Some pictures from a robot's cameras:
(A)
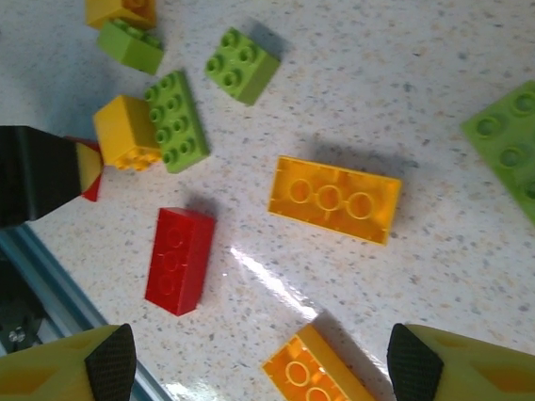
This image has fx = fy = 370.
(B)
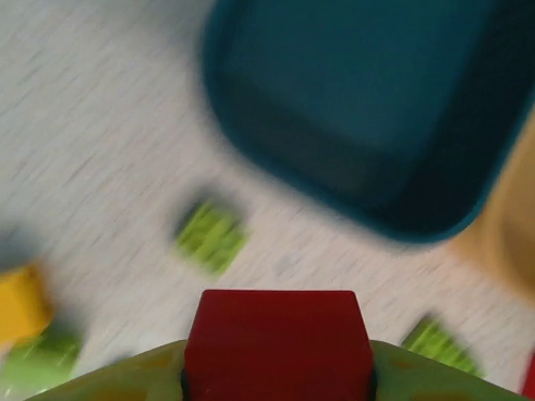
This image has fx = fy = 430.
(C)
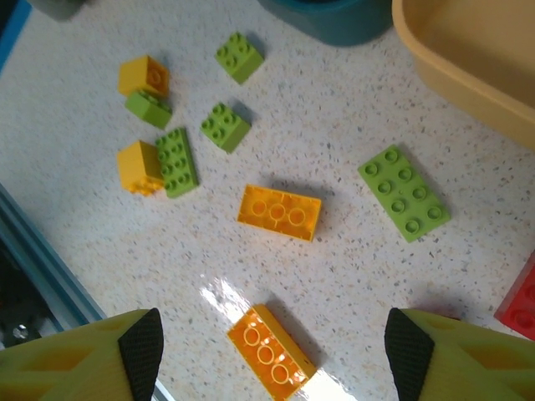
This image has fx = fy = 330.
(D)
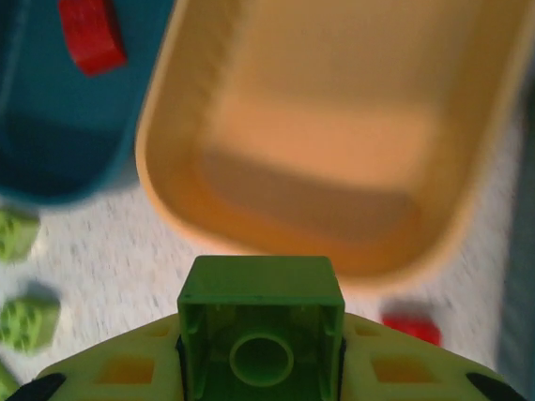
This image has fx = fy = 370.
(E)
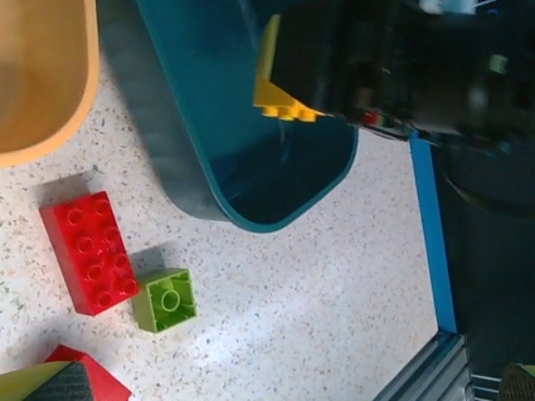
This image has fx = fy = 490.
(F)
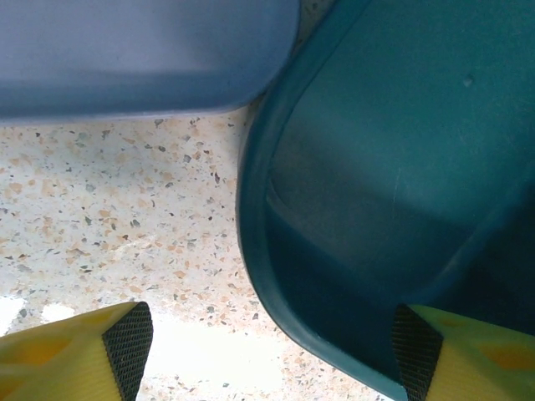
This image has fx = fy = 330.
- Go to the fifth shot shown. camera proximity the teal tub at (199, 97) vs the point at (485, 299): the teal tub at (199, 97)
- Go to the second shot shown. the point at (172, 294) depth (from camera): 24.5 cm
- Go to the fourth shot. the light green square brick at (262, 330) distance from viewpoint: 7.7 cm
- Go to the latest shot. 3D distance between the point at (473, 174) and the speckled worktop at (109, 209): 16.9 cm
